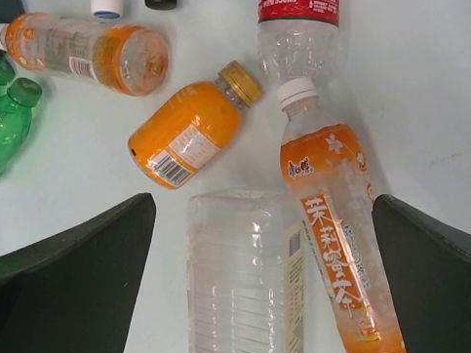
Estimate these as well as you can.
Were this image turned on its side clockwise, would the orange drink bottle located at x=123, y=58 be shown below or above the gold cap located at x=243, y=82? above
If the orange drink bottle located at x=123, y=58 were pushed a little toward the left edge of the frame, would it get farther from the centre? yes
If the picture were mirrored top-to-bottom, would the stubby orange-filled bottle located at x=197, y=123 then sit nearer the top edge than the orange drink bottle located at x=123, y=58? yes
